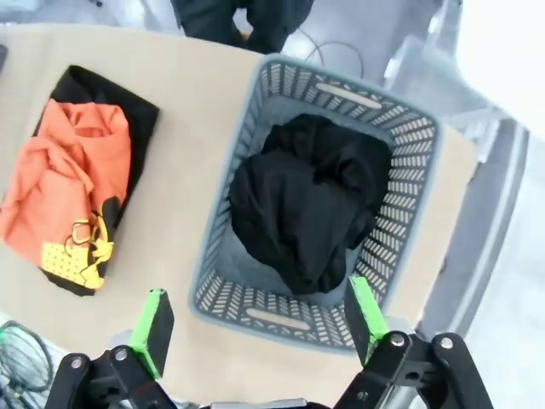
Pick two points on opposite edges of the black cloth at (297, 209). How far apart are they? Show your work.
Real size ≈ 20.3 cm
Edge pixels: (266, 263), (346, 128)
Apparent size = √((346 - 266)² + (263 - 128)²) = 157 px
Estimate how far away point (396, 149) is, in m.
0.421
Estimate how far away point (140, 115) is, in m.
0.393
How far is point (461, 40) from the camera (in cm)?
42.5
